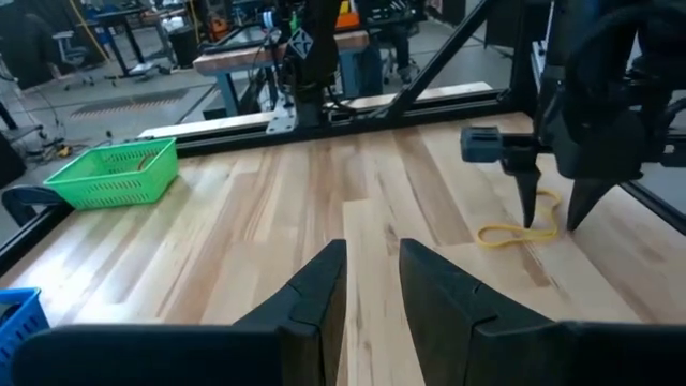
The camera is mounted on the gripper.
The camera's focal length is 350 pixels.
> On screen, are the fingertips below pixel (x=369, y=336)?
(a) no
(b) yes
(a) no
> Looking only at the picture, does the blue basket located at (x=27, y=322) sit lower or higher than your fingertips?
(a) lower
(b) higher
(a) lower
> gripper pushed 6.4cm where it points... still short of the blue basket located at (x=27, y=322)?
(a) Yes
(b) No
(a) Yes
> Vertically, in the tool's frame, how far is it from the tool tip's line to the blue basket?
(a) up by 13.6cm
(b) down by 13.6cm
(b) down by 13.6cm
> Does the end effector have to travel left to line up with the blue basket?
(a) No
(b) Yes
(b) Yes
